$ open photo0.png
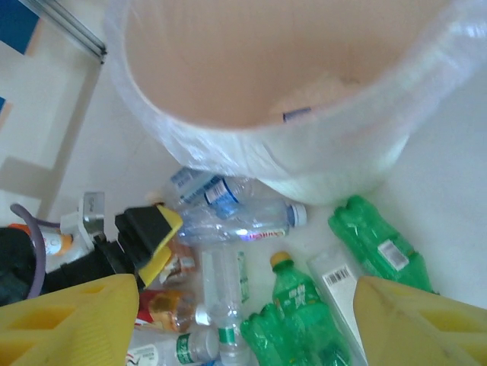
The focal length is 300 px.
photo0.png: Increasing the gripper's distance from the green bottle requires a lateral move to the left.
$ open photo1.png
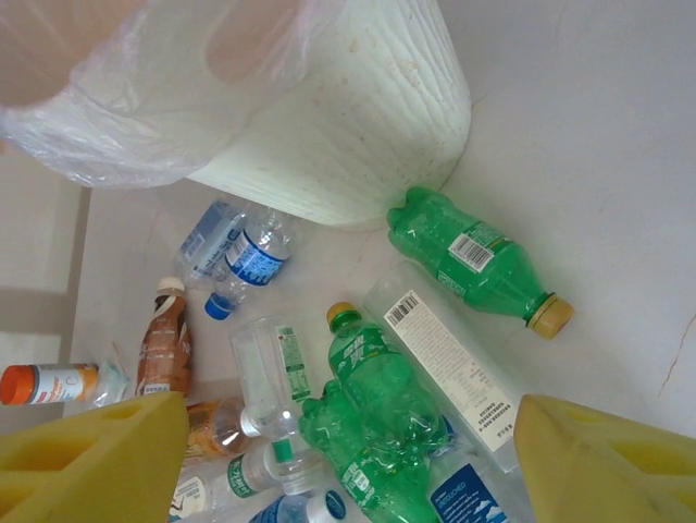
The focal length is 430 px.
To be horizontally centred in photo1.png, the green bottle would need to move left.
